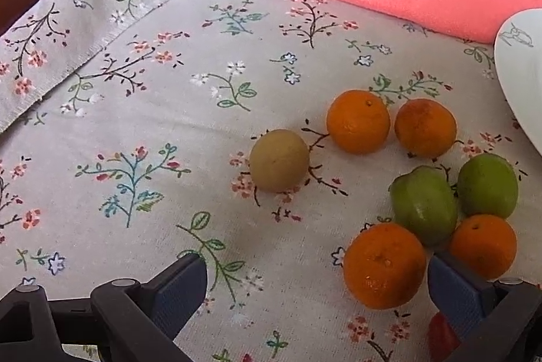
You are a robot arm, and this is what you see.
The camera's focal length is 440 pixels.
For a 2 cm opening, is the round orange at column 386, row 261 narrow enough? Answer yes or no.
no
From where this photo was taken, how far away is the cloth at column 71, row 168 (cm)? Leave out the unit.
19.8
